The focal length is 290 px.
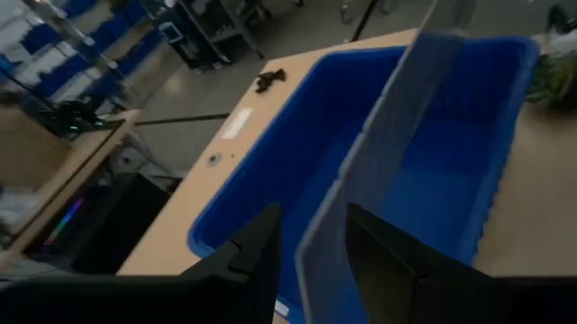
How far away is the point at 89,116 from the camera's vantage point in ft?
7.27

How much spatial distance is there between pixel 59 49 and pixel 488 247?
17.688 ft

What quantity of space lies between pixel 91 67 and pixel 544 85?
534.2cm

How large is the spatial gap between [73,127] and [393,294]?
2.87 metres

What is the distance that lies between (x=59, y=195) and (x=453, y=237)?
2.14 m

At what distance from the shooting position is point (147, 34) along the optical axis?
15.759ft

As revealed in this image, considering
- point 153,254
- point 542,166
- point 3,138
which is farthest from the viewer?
point 3,138

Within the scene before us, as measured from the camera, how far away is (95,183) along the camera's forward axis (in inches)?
79.87

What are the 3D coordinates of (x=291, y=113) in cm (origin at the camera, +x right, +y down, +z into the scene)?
(0.3, -11.8, 67.7)

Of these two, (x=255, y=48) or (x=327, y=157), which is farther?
(x=255, y=48)

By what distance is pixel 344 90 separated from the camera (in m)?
0.78

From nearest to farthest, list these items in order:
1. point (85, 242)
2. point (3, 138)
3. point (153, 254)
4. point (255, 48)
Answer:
point (153, 254) < point (85, 242) < point (3, 138) < point (255, 48)

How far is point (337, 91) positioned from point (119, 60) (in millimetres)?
4949

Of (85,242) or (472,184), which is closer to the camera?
(472,184)

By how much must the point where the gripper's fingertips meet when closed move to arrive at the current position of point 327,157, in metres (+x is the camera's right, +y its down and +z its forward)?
(0.090, -0.037, 0.672)

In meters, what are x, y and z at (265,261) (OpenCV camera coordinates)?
(-0.006, 0.023, 0.068)

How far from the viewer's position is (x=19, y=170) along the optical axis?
194.2 centimetres

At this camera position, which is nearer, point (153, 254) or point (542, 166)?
point (542, 166)

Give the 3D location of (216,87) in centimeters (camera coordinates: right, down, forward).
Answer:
(-85.3, -89.3, 337.4)

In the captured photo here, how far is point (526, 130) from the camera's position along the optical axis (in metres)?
0.60

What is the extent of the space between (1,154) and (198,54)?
2445mm

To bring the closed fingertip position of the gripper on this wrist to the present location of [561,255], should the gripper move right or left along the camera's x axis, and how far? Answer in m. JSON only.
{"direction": "right", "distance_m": 0.412}

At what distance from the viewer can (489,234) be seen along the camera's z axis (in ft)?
1.69

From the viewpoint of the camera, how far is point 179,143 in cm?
293.0

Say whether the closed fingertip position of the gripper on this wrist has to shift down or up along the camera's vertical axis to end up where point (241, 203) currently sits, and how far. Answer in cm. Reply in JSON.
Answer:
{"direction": "down", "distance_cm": 6.4}

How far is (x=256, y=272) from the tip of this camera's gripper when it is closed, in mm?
54

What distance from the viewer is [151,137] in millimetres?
3406
